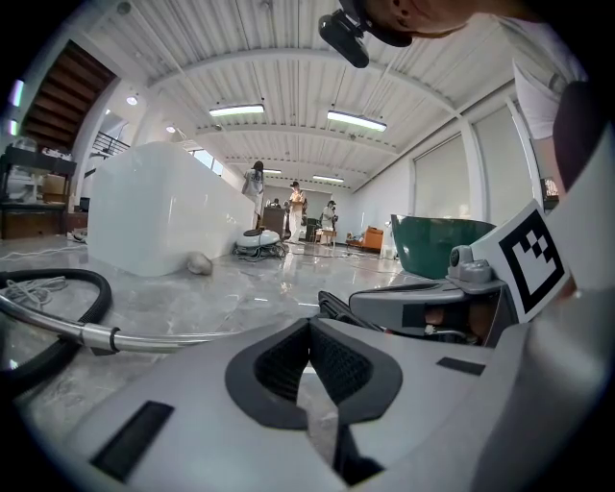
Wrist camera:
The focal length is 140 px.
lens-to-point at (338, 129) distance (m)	2.9
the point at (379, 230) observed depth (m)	3.6
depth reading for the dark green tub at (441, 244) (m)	0.9
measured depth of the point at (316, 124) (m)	2.8
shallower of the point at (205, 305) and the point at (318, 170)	point at (205, 305)
